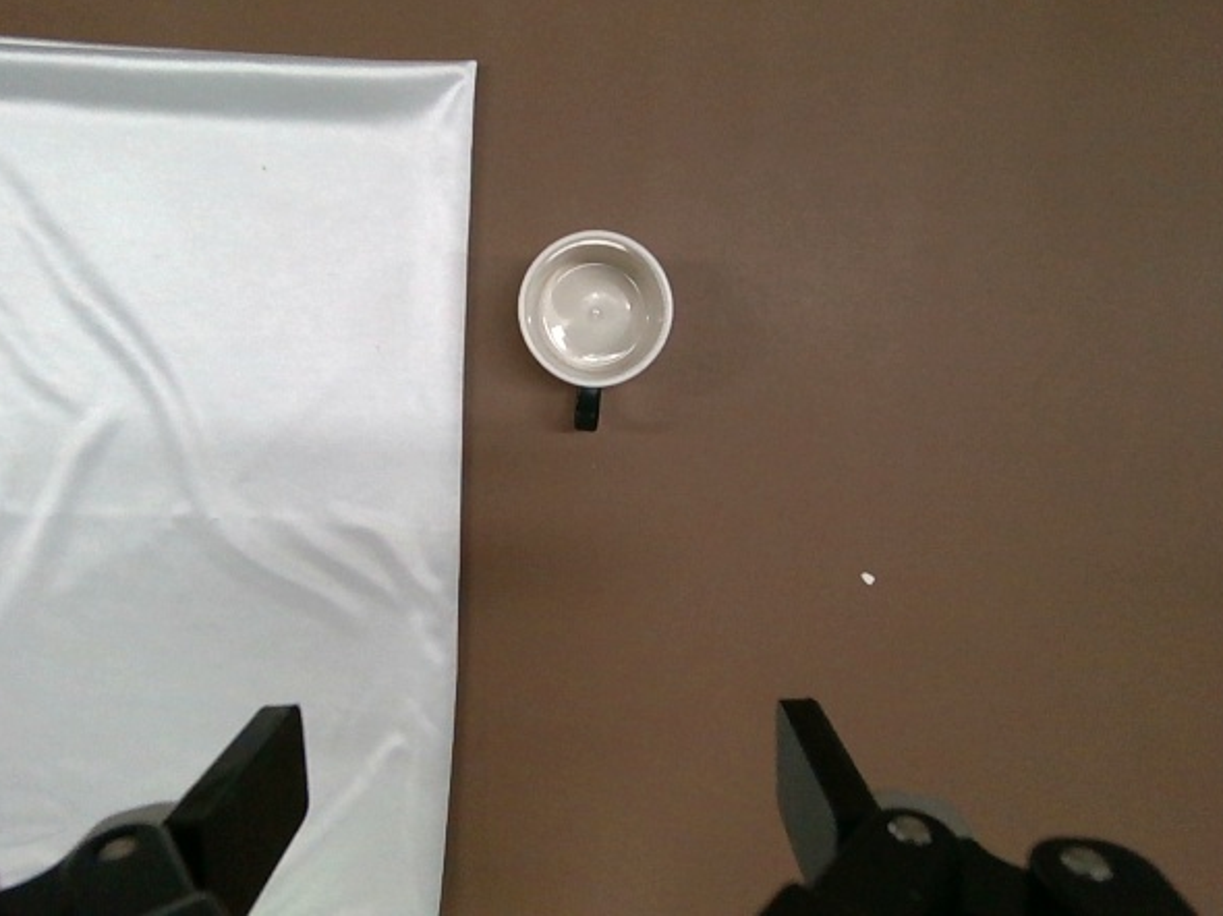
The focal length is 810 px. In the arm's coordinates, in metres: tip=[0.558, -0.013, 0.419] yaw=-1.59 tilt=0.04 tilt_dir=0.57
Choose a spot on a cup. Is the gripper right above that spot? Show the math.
Cup: at (598, 299)
Where the gripper would land: (589, 458)
Error right in the image ≈ 0.007 m
Error up in the image ≈ 0.113 m
Image right, in the arm's axes = (cos(yaw), sin(yaw)) = (cos(-1.59), sin(-1.59)) = (-0.019, -1.000)
Image up, in the arm's axes = (-sin(yaw), cos(yaw)) = (1.000, -0.019)
Move = error right × image right + error up × image up = 0.007 × (-0.019, -1.000) + 0.113 × (1.000, -0.019) = (0.113, -0.009) m
New position = tip + move = (0.558, -0.013) + (0.113, -0.009) = (0.671, -0.022) m
Distance to move = √(0.113² + (-0.009)²) = 0.113 m
Lined up (within 0.02 m)? 0.113 ≥ 0.02, so no
